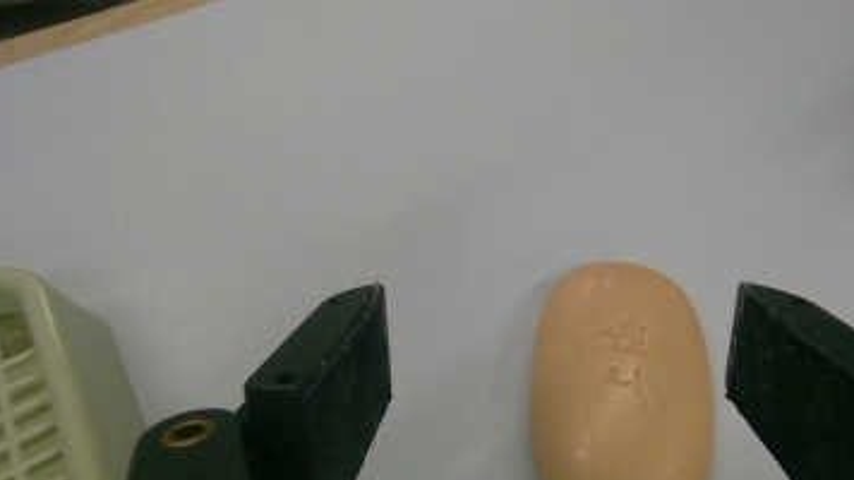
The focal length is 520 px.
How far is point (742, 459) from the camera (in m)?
0.170
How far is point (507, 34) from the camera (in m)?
0.308
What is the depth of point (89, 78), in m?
0.276
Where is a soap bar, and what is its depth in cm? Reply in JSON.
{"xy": [622, 378], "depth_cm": 16.1}
